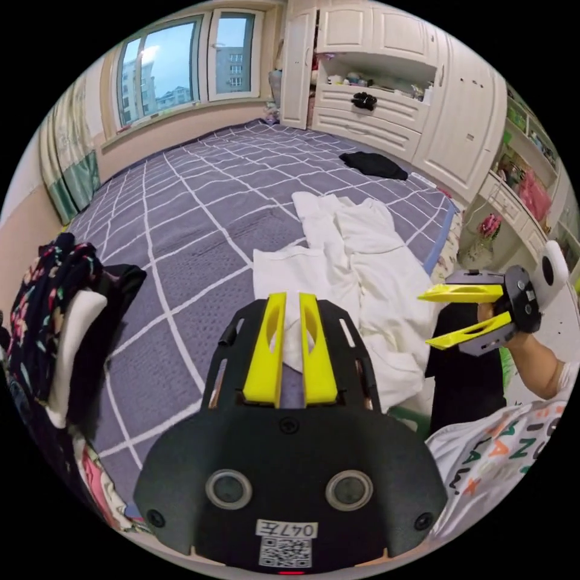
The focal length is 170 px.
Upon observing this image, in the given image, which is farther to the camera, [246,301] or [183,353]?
[246,301]

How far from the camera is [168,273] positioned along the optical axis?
383mm

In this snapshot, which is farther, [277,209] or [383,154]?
[383,154]

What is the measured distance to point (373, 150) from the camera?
116.1 cm

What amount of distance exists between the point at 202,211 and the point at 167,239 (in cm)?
17.3

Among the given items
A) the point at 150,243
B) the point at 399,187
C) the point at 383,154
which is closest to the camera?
the point at 150,243

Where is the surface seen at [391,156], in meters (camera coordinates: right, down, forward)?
(0.910, -1.255, 1.082)

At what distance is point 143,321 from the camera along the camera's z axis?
1.004 feet

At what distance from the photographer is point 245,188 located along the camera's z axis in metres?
0.66

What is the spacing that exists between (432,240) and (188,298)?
0.93 m

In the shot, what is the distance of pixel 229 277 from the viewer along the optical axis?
1.292 feet

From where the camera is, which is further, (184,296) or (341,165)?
(341,165)

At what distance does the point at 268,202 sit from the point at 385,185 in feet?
2.56

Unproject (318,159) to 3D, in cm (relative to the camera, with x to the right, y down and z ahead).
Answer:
(18.0, -94.0, 95.5)

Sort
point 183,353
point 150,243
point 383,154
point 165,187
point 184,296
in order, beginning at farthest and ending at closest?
point 383,154 > point 165,187 > point 150,243 > point 184,296 > point 183,353

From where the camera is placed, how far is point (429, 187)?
0.93 meters

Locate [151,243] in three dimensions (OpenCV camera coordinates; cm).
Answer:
(-47.2, -17.1, 43.8)

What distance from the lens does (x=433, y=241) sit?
0.57 m

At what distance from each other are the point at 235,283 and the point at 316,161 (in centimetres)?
106.2

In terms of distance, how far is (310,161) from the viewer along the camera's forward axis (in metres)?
0.90

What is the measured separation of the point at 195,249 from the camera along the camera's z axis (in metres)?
0.43

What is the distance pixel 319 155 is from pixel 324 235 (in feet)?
3.30

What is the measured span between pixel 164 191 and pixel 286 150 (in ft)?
3.01
